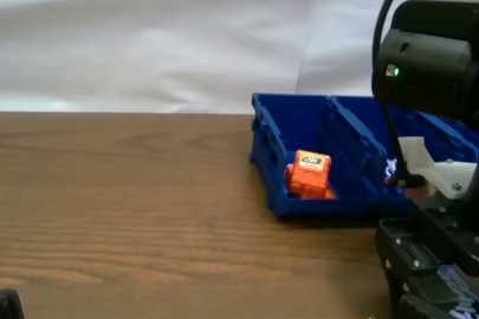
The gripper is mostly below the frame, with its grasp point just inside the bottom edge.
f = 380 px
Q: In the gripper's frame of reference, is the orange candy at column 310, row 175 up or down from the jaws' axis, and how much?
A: 9.9 cm down
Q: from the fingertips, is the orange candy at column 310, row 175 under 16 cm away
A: No
